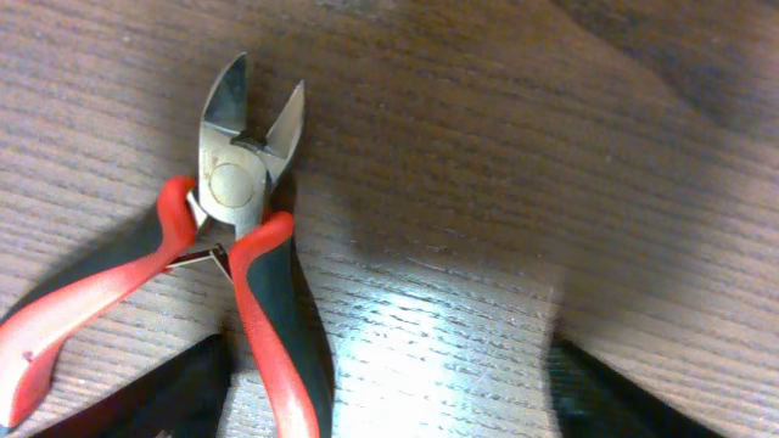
- How far do I need to slide sideways to line up with the pliers at (245, 163)?
- left: 2.5 centimetres
- In camera terms, does the TCP go up or down to point at the pliers at (245, 163)?
- up
